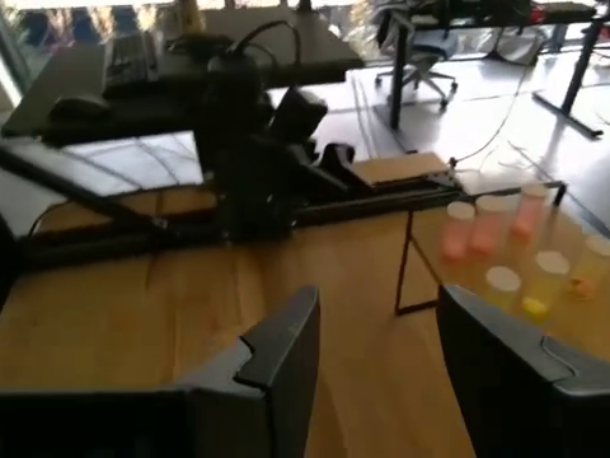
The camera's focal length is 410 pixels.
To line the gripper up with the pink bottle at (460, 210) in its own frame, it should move 0.099 metres to the right and 0.067 metres down.
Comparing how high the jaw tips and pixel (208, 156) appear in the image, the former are lower.
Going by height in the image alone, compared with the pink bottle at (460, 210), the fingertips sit lower.
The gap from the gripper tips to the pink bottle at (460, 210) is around 0.310 metres.
